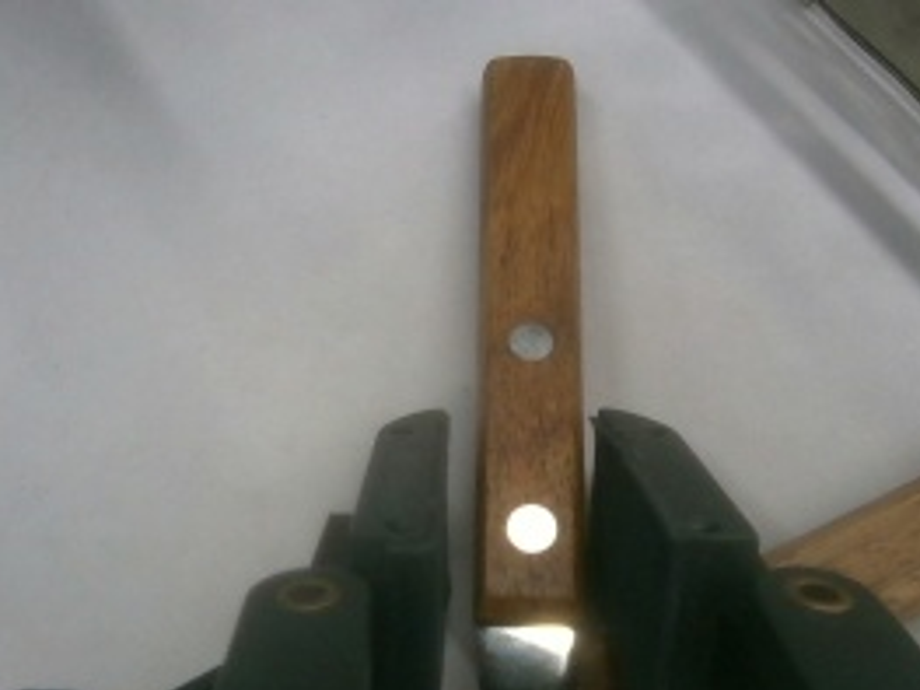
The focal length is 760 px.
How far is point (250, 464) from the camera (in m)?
0.12
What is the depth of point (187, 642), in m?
0.11
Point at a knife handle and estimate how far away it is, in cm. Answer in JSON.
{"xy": [529, 499], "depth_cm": 8.2}
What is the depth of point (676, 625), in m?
0.07
